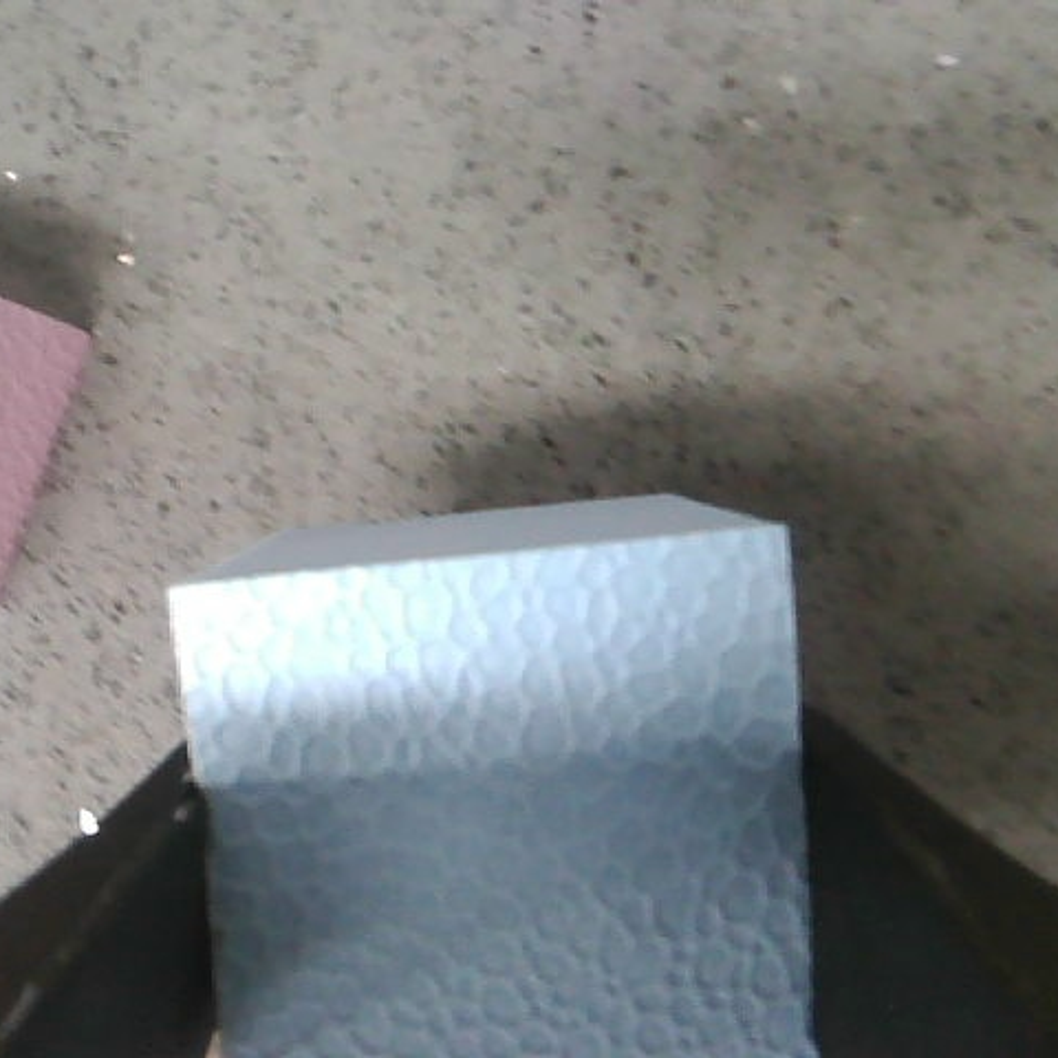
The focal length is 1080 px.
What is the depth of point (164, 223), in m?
0.222
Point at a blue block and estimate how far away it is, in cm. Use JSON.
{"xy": [497, 770], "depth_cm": 10.6}
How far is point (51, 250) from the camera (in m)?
0.226
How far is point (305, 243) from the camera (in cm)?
21.7
